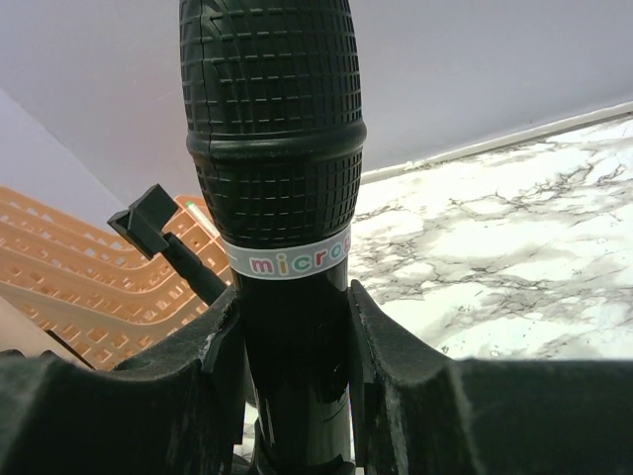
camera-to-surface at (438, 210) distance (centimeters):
44.1
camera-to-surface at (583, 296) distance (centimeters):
29.7
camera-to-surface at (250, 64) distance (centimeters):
7.7
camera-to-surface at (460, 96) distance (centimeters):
50.8
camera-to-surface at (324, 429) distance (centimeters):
12.9
